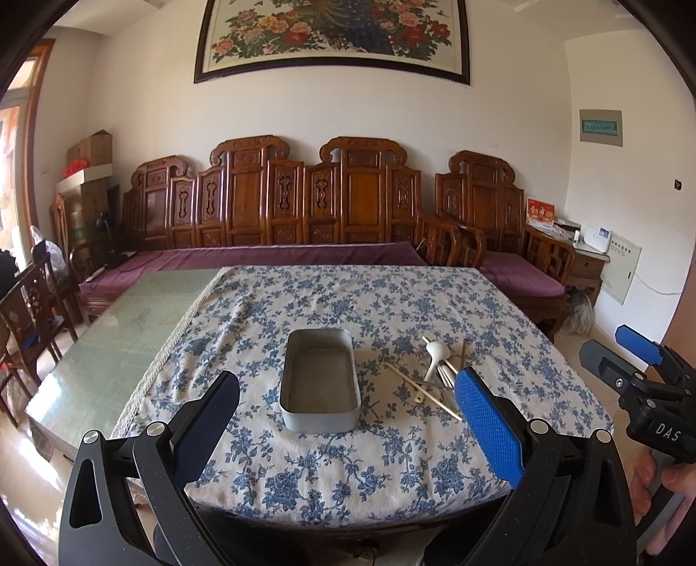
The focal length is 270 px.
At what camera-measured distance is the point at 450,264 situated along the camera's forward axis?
108.9cm

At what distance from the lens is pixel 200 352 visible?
0.521m

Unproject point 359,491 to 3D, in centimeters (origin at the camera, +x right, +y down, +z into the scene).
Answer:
(1.7, 26.3, 29.1)

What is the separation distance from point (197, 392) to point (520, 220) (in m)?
2.019

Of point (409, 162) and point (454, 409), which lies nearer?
point (454, 409)

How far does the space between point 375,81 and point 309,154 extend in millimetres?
642

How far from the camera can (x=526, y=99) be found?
122.6 centimetres

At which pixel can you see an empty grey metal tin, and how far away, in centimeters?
(320,385), 46.8 centimeters

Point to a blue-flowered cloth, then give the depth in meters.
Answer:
(370, 305), 0.725 meters

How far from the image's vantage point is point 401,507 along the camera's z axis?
268mm

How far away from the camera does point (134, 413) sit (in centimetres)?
34.5

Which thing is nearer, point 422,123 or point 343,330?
point 343,330

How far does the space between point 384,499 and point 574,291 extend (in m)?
1.885

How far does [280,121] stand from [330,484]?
1732mm

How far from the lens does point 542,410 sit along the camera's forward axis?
0.386 meters

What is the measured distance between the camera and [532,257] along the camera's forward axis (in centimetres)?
146.3

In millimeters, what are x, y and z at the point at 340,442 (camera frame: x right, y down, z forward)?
(-11, 222, 364)

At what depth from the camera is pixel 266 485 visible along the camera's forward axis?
28.8 centimetres

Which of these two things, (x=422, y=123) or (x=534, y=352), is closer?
(x=534, y=352)
